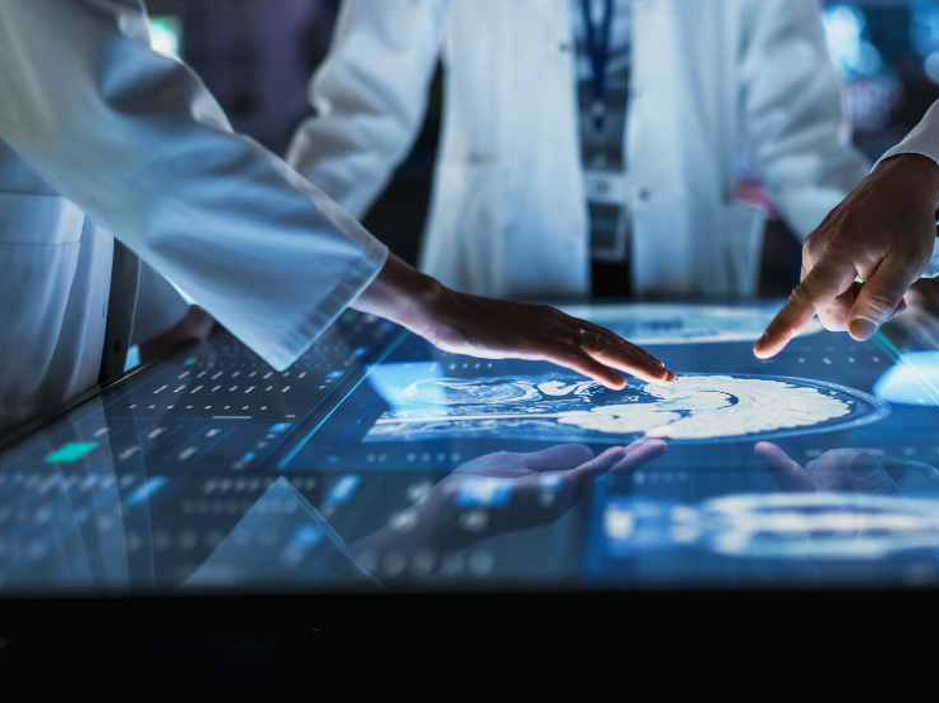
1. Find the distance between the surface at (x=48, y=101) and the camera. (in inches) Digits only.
19.3
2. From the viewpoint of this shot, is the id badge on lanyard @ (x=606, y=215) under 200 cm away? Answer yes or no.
yes
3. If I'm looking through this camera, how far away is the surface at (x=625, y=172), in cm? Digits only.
100.1
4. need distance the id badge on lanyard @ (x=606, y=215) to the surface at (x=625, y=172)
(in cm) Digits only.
5.1
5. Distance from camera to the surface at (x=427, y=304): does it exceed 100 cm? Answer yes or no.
no
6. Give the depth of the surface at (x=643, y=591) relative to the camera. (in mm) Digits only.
336
